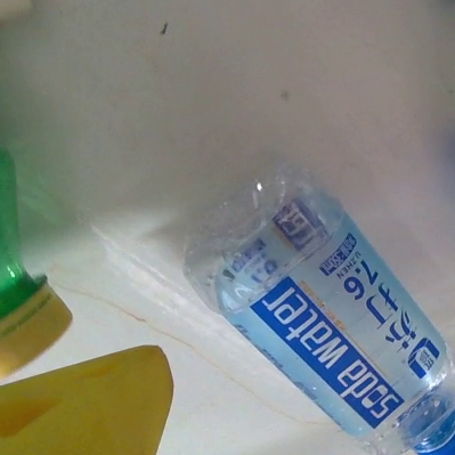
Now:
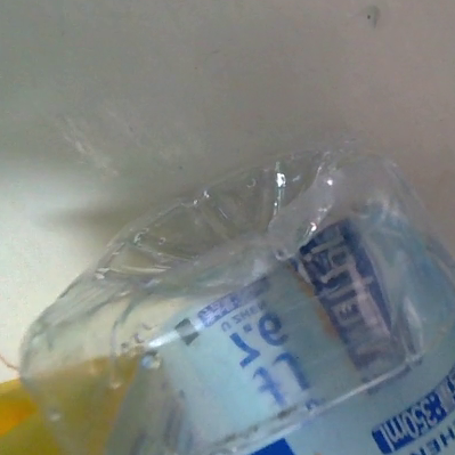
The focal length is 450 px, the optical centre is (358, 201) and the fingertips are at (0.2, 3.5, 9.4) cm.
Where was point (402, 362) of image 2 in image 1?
[323, 239]
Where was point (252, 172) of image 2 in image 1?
[245, 186]
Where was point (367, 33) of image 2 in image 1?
[284, 105]
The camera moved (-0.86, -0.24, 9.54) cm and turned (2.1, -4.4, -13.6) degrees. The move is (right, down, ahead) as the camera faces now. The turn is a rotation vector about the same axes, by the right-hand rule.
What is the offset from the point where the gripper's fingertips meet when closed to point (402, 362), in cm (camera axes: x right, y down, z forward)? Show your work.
In image 1: (323, 239)
Lens distortion: small
With the camera's turn undone = (323, 239) rotated by (-2.1, 4.4, 13.6) degrees = (347, 250)
Disparity in y = 250 - 362 = -112 px
Pixels from centre = 250 - 201 = 49 px
Depth = (focal length * move down - pixels from centre * move ahead) / disparity = (450 * (-0.24) - 49 * 9.54) / (-112) = (-108 - 467.46) / (-112) = -575.46 / (-112) = 5.1 cm
Right of the camera = (x - centre x) * depth / focal length = (402 - 358) * 5.1 / 450 = 0.5 cm
Down from the camera = (y - centre y) * depth / focal length = (362 - 201) * 5.1 / 450 = 1.8 cm
Offset = (right, down, depth) - fingertips = (0.5, 1.8, 5.1) - (0.2, 3.5, 9.4) = (0.3, -1.7, -4.3) cm
Would closing now pinch that exact spot? no
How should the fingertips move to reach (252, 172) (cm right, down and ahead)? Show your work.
In image 1: (245, 186)
Lens distortion: small
With the camera's turn undone = (245, 186) rotated by (-2.1, 4.4, 13.6) degrees = (286, 181)
Disparity in x = 286 - 252 = 34 px
Pixels from centre = 286 - 358 = -72 px
Depth = (focal length * move right - pixels from centre * move ahead) / disparity = (450 * (-0.86) - (-72) * 9.54) / 34 = (-387 - (-686.88)) / 34 = 299.88 / 34 = 8.8 cm
Right of the camera = (x - centre x) * depth / focal length = (252 - 358) * 8.8 / 450 = -2.1 cm
Down from the camera = (y - centre y) * depth / focal length = (172 - 201) * 8.8 / 450 = -0.6 cm
Offset = (right, down, depth) - fingertips = (-2.1, -0.6, 8.8) - (0.2, 3.5, 9.4) = (-2.3, -4.1, -0.6) cm
Would closing now pinch that exact spot? no
